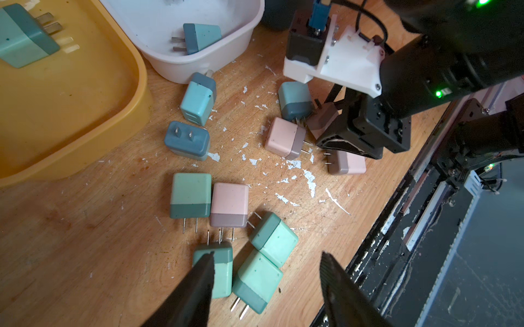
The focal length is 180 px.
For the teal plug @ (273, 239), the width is 4.8 centimeters.
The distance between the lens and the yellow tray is 20.8 centimeters.
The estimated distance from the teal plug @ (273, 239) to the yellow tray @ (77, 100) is 26.8 centimeters.
